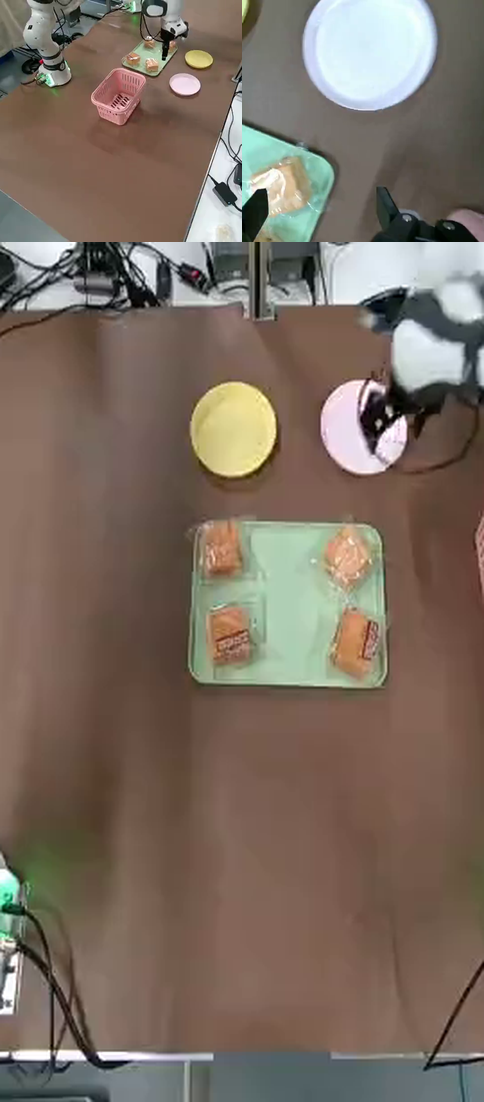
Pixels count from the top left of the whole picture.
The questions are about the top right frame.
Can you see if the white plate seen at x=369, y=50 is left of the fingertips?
No

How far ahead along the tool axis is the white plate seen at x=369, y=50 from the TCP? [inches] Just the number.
6.1

